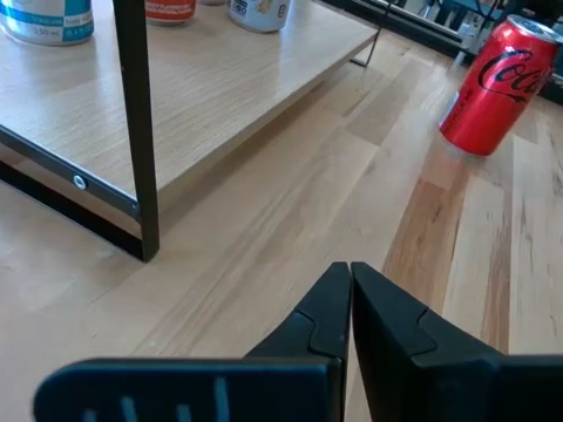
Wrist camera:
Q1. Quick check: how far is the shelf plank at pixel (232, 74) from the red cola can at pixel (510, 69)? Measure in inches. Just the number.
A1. 9.7

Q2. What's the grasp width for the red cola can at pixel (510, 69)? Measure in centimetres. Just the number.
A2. 6.2

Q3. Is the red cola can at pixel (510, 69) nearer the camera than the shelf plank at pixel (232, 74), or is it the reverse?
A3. shelf plank

